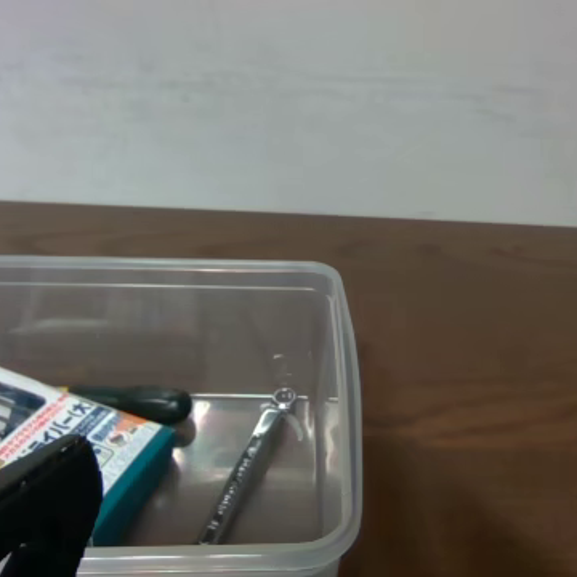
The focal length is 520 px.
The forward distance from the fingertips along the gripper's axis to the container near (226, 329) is 20.7cm.
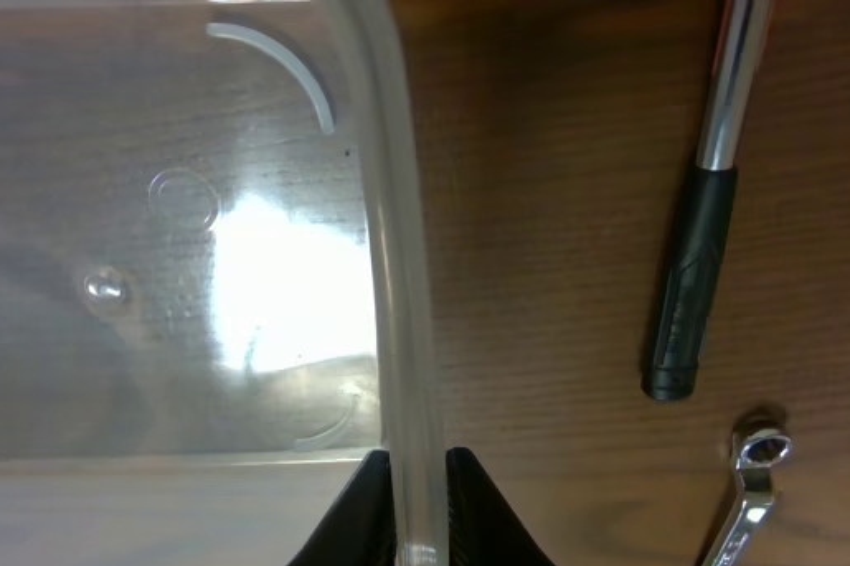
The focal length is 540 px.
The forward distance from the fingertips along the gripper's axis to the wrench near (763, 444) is 8.8cm.
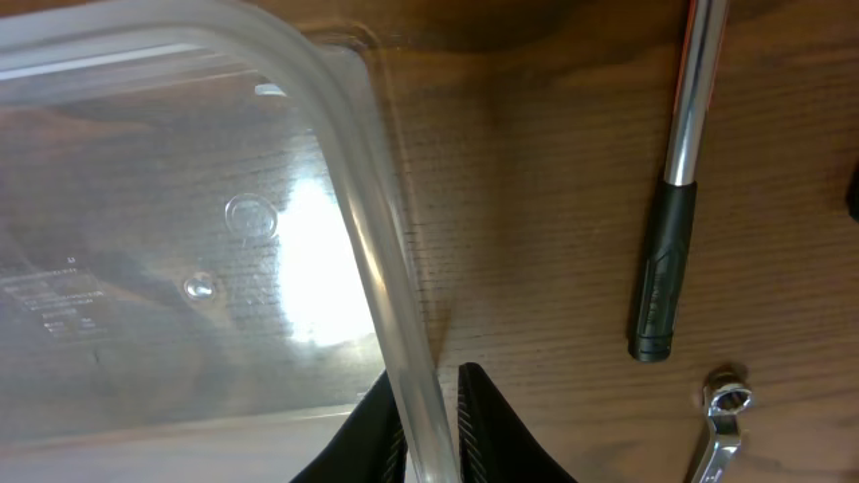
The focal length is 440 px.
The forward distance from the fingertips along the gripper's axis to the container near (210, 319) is 8.4cm.
